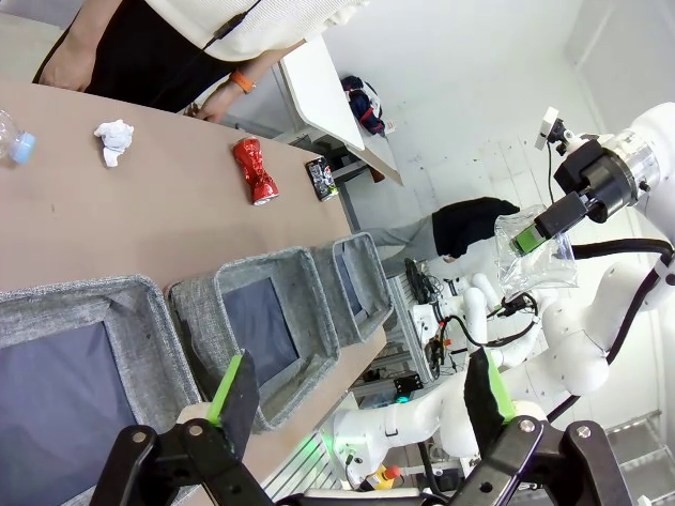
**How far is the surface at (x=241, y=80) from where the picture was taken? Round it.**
The surface at (x=241, y=80) sits about 75 cm away.

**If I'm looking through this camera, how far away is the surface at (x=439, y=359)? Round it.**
About 210 cm from the camera.

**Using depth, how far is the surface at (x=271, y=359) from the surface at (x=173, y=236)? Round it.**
It's about 26 cm.

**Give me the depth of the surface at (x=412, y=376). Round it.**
Looks like 206 cm.

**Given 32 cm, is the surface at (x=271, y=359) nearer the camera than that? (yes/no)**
No

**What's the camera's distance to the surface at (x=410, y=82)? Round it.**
Close to 294 cm.

